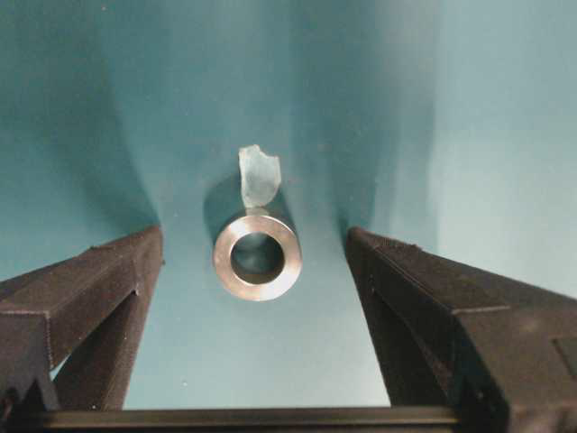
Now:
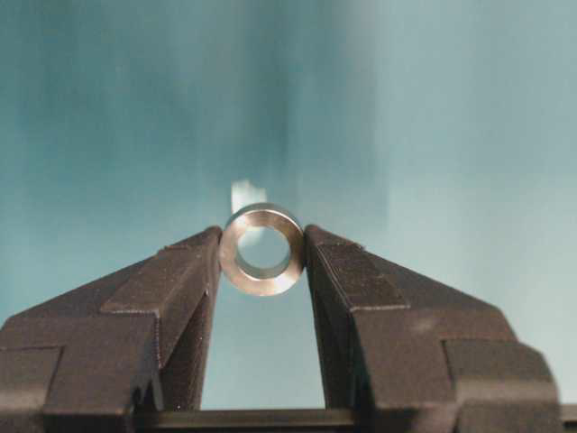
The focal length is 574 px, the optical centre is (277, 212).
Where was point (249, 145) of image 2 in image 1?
[262, 91]
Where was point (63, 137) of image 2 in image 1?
[32, 76]
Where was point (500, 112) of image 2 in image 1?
[575, 57]
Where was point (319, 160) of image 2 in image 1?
[348, 111]
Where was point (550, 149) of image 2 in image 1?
out of view
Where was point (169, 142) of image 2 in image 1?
[163, 84]
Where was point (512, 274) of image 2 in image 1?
[570, 253]
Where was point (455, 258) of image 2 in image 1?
[505, 232]
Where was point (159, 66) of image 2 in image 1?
out of view
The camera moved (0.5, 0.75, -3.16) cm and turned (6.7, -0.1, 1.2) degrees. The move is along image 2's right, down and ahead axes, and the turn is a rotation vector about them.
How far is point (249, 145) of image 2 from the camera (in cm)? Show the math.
Match in image 1: (262, 91)
Lens distortion: small
Corrected for the turn = (262, 91) rotated by (-6.7, 0.1, -1.2) degrees = (261, 160)
Disparity in y = 160 - 145 = 15 px
Pixels from centre = 160 - 212 = -52 px
Depth = (focal length * move down - pixels from centre * move ahead) / disparity = (574 * 0.75 - (-52) * (-3.16)) / 15 = (430.5 - 164.32) / 15 = 266.18 / 15 = 17.7 cm
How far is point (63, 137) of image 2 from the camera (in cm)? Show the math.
Match in image 1: (32, 76)
Lens distortion: small
Corrected for the turn = (32, 76) rotated by (-6.7, 0.1, -1.2) degrees = (36, 150)
Disparity in x = 36 - 63 = -27 px
Pixels from centre = 36 - 277 = -241 px
Depth = (focal length * move right - pixels from centre * move ahead) / disparity = (574 * 0.5 - (-241) * (-3.16)) / (-27) = (287 - 761.56) / (-27) = -474.56 / (-27) = 17.6 cm
